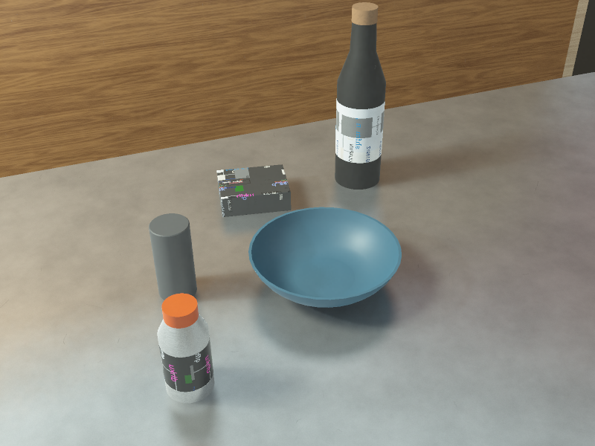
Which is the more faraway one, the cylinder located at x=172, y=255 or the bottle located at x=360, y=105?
the bottle
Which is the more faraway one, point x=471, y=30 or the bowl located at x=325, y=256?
point x=471, y=30
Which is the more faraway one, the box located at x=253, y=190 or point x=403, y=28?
point x=403, y=28
